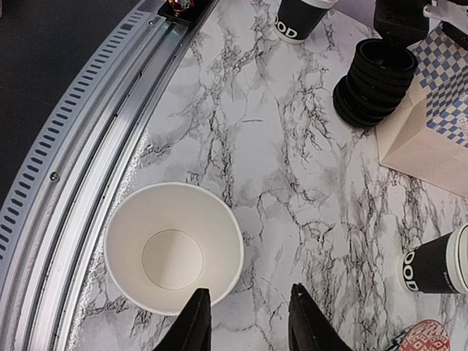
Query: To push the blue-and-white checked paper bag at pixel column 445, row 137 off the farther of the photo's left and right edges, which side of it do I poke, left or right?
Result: right
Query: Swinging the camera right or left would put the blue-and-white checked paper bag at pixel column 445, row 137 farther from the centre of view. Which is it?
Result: left
